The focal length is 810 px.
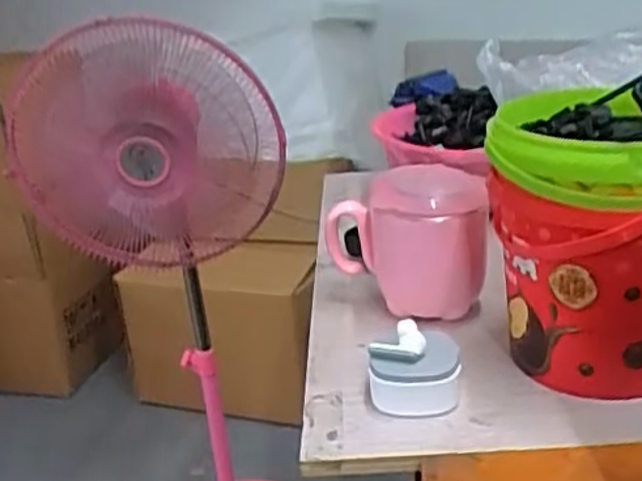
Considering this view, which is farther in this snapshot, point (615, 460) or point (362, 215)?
point (362, 215)

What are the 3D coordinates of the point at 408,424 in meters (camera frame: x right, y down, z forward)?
(0.050, 0.104, 0.457)

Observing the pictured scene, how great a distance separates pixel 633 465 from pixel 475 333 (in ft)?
0.53

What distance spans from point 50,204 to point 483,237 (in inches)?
28.72

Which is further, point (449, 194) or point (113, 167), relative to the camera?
point (113, 167)

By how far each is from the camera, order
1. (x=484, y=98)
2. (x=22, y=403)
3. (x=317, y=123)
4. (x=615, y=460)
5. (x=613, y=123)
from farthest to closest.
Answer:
(x=22, y=403)
(x=317, y=123)
(x=484, y=98)
(x=613, y=123)
(x=615, y=460)

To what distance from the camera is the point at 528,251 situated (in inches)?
17.55

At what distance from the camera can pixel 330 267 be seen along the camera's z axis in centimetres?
63.8

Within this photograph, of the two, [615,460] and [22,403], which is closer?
[615,460]

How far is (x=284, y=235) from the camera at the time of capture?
1.62m

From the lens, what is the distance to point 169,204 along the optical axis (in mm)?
1025

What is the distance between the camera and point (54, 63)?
1.03 metres

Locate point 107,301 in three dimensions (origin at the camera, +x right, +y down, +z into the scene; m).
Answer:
(-0.472, 0.135, 1.821)

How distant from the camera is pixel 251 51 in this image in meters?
1.51

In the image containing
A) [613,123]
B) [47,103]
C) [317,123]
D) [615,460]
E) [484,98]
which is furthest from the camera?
[317,123]

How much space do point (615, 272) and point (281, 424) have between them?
132.1 centimetres

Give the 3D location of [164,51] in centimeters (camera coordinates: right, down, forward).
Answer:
(-19.3, -23.3, 100.7)

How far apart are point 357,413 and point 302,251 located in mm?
1148

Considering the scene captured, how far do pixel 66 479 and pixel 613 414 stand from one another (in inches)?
58.71

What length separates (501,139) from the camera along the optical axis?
0.45 meters

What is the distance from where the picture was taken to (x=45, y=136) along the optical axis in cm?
103.1

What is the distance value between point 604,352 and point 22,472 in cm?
159.1

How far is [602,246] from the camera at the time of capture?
0.41 m
